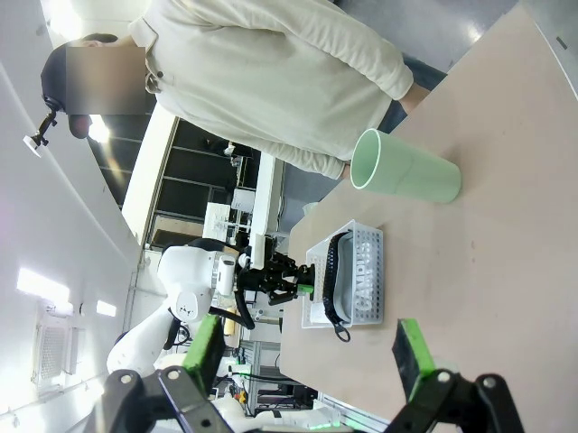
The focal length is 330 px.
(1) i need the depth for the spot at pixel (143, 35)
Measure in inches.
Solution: It's 24.3 in away.
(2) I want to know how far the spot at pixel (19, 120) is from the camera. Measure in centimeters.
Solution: 183.0 cm, roughly.
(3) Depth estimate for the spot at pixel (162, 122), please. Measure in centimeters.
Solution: Maybe 516.0 cm.
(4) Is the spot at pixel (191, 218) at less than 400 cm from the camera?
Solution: no
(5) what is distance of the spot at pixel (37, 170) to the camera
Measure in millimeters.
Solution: Close to 2192 mm.
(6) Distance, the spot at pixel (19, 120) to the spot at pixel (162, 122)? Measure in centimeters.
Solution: roughly 346.0 cm
